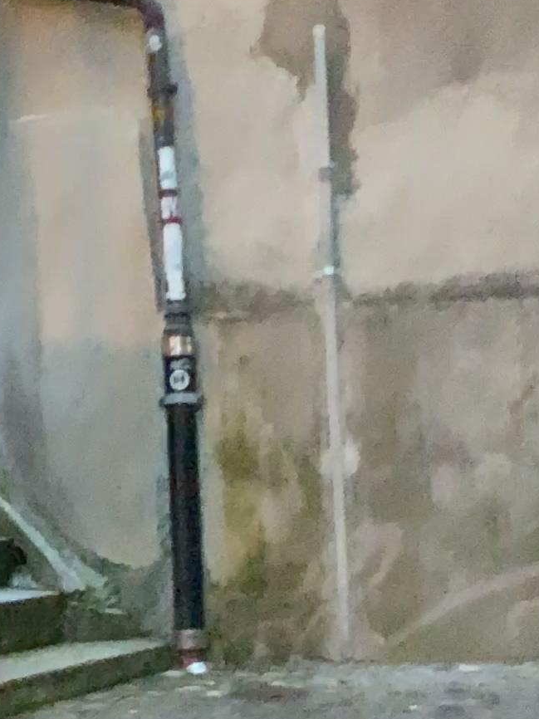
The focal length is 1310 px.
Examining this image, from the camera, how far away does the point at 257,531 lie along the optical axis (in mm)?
4628

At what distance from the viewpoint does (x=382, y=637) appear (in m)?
4.55

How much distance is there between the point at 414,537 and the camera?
4.63 meters

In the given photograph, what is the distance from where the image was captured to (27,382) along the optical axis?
489 centimetres

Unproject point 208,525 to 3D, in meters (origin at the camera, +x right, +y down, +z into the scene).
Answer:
(-0.22, 0.59, 4.62)

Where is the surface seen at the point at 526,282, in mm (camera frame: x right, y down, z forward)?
(922, -271, 4822)

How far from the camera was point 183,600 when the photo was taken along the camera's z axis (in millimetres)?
4547

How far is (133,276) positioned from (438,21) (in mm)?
1472

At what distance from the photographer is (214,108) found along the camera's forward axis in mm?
4940

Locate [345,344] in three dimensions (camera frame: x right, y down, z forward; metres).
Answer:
(0.27, -0.05, 4.75)

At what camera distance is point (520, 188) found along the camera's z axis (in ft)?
16.1

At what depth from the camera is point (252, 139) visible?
4.92 m

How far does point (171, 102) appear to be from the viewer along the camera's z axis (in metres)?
4.92
